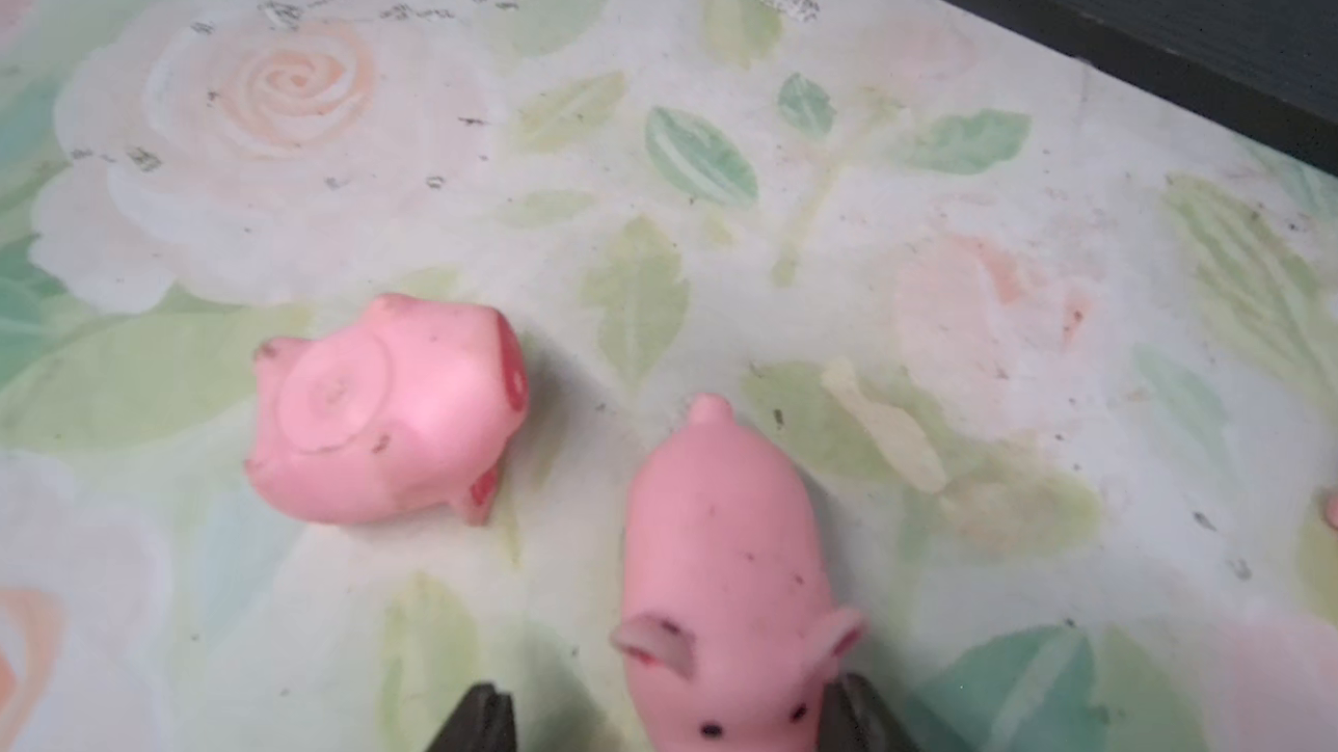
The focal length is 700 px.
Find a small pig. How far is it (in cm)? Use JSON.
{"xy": [393, 407], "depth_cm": 10.2}
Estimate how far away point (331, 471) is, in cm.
10.1
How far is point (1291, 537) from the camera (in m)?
0.122
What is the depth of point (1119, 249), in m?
0.154
